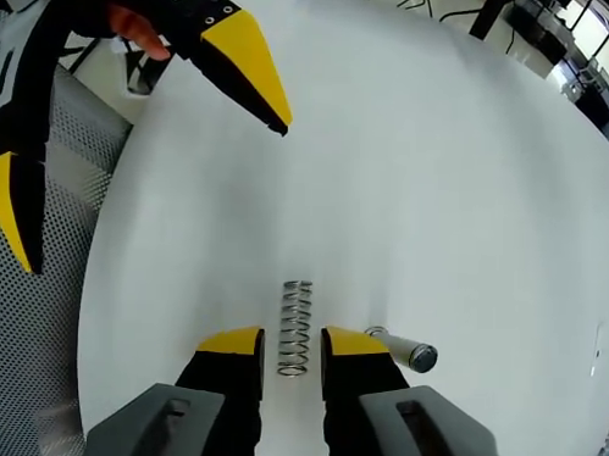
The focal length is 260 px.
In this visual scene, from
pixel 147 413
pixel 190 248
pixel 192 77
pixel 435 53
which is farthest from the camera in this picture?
pixel 435 53

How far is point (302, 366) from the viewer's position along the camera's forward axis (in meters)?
0.13

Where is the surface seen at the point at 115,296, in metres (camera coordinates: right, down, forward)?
(-0.118, 0.045, 0.127)

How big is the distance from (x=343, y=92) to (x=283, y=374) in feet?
0.67

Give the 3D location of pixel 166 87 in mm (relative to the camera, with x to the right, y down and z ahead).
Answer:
(-118, -123, 178)

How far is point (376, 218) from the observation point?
0.16 m

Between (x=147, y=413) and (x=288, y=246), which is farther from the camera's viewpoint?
(x=288, y=246)

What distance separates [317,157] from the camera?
0.17 metres

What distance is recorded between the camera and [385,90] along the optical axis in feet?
0.63

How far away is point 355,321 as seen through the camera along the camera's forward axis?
0.14 m

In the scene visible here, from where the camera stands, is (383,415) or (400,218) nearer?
(383,415)

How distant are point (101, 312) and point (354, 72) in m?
0.27

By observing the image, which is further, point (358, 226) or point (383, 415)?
point (358, 226)

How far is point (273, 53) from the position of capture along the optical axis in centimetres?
19.7

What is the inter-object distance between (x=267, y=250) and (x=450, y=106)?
212mm

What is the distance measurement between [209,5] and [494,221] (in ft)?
0.74

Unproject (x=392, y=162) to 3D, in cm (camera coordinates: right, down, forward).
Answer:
(6.2, -4.5, 17.0)

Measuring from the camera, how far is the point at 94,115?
0.13 metres

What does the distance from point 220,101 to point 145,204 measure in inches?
3.77

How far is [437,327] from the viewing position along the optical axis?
14.0 cm

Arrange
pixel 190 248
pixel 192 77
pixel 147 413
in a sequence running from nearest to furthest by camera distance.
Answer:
pixel 147 413 → pixel 190 248 → pixel 192 77

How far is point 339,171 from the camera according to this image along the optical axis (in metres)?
0.16

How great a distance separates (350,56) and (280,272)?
0.671 ft
